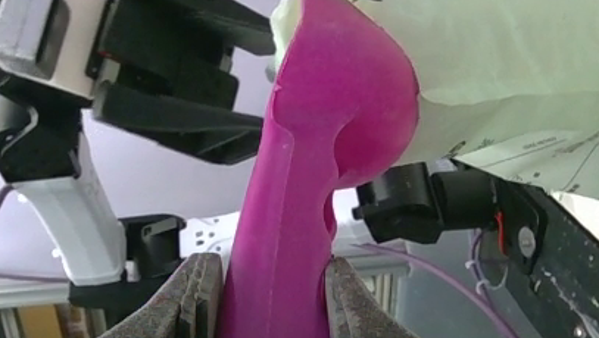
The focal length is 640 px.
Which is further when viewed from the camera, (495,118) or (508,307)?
(508,307)

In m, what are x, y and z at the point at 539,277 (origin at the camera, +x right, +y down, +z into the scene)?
(0.222, 0.100, 0.588)

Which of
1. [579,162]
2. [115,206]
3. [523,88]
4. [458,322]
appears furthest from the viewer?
[115,206]

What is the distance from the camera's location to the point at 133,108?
35.9 centimetres

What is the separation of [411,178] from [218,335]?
52.7 centimetres

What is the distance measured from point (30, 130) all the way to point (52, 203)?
10.3 centimetres

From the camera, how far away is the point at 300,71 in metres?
0.191

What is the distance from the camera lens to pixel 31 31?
1.029ft

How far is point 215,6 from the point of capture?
14.65 inches

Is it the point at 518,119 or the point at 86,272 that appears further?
the point at 86,272

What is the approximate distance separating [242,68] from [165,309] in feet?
2.568

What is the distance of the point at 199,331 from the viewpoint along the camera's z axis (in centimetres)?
10.3

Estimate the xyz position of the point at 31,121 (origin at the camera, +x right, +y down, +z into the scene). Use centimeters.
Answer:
(-19.0, -3.4, 45.3)

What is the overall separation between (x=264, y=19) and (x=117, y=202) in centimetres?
60.7

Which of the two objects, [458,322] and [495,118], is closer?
[495,118]

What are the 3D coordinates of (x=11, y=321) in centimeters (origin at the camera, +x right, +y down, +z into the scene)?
(-111.3, 58.7, 243.4)

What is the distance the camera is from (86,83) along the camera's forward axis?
1.206 ft

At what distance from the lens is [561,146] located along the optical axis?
264 mm

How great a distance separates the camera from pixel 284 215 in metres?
0.141

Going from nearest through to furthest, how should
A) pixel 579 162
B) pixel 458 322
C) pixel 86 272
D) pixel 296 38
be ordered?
1. pixel 296 38
2. pixel 579 162
3. pixel 86 272
4. pixel 458 322

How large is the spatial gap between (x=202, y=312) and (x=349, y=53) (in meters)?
0.114

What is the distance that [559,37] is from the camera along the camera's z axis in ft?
0.785

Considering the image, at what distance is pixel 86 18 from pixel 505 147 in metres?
0.242
